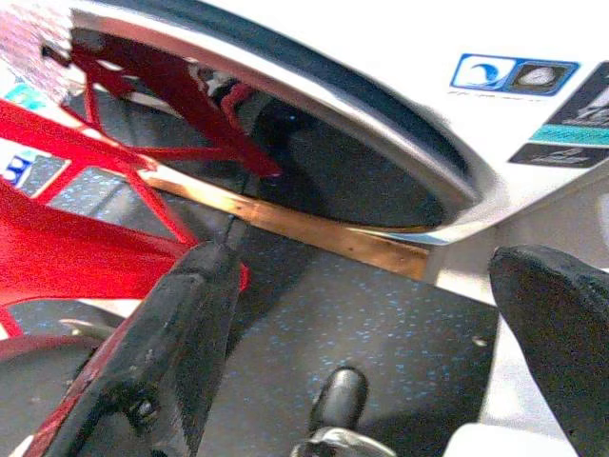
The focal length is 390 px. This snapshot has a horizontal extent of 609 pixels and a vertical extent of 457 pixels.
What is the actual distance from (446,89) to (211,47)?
0.380 feet

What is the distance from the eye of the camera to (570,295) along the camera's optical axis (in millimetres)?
72

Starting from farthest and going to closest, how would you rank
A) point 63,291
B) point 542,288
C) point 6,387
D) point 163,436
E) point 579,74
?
point 63,291, point 6,387, point 579,74, point 542,288, point 163,436

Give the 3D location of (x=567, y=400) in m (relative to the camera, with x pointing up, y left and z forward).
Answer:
(-0.035, -0.052, 0.076)

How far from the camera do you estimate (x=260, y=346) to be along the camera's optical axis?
25.62 inches

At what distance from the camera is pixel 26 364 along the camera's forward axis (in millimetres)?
234

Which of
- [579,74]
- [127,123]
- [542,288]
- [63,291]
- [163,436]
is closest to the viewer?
[163,436]

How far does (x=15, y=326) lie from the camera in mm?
636

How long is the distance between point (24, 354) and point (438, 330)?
1.783ft

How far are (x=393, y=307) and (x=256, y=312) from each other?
0.232m

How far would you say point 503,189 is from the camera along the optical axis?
11.29 inches

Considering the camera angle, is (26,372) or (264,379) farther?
(264,379)

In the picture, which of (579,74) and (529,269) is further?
(579,74)

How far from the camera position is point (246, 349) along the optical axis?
0.653 meters

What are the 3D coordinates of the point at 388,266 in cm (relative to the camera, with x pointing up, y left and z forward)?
(-7.5, -15.1, 69.5)

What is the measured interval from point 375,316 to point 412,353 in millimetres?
81

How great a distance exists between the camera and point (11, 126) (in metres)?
0.520

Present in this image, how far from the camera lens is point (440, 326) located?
61.0 centimetres

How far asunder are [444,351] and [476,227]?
263 mm

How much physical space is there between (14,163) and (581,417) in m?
1.031

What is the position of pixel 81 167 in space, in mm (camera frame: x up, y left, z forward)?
(98, 380, 646)

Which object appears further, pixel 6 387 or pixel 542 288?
pixel 6 387

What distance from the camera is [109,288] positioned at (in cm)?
41.7
